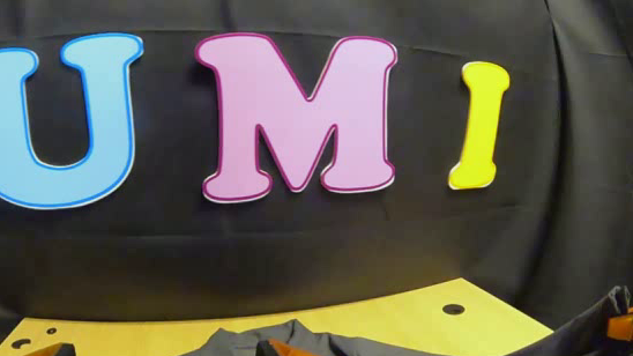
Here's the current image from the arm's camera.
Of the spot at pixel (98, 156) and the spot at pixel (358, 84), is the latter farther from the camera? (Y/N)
Y
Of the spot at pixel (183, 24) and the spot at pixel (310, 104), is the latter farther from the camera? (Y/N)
Y
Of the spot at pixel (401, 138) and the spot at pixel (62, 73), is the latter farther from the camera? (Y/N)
N
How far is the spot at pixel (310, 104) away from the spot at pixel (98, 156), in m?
About 0.365 meters.
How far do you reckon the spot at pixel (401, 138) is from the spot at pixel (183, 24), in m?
Straight line: 0.461 meters.
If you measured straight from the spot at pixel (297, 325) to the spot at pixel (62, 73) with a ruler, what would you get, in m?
It's about 0.684 meters.
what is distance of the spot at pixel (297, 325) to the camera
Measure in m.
Roughly 0.703 meters from the viewpoint.
